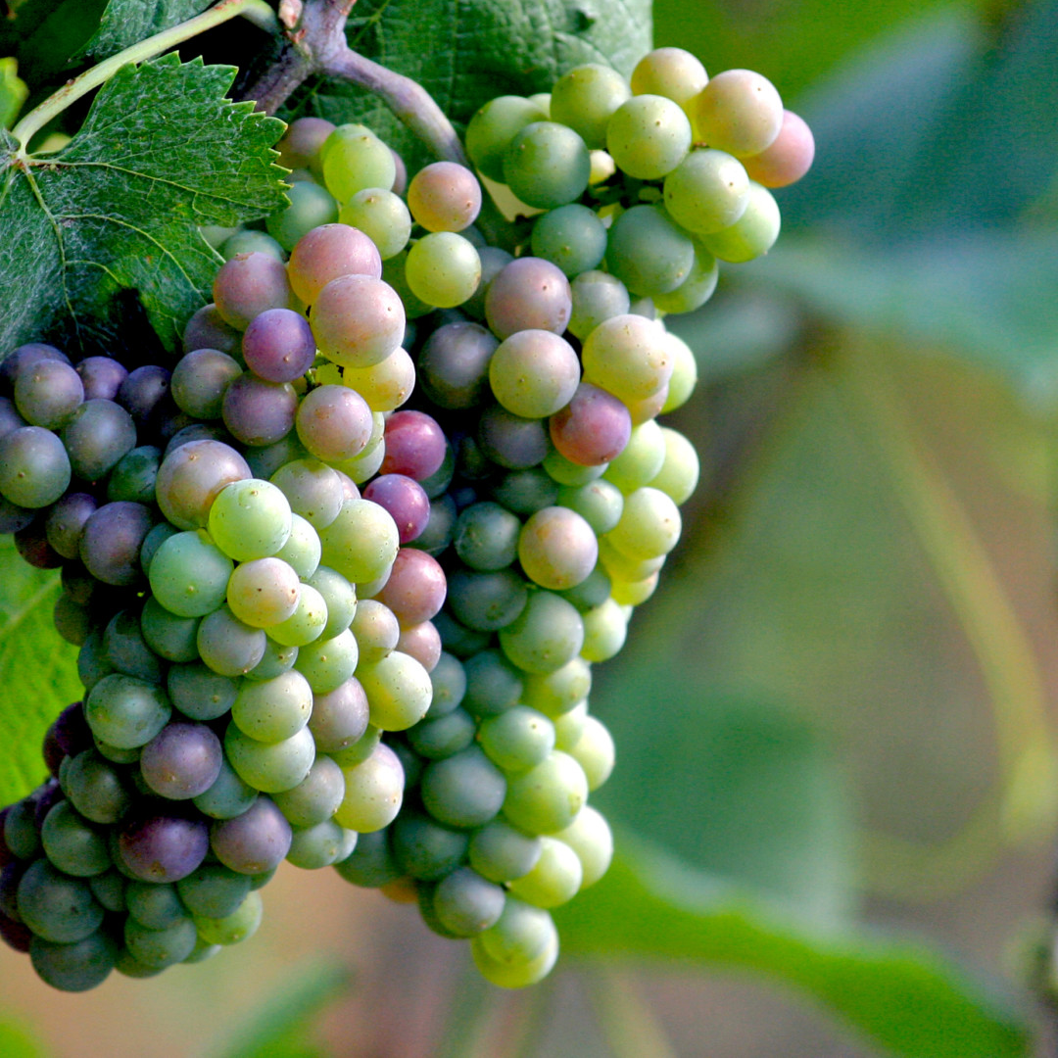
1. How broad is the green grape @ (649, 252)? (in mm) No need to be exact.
14
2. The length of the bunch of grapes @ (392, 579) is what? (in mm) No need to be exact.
161
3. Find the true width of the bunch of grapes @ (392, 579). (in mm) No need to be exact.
103
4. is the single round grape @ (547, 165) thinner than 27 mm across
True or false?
True.
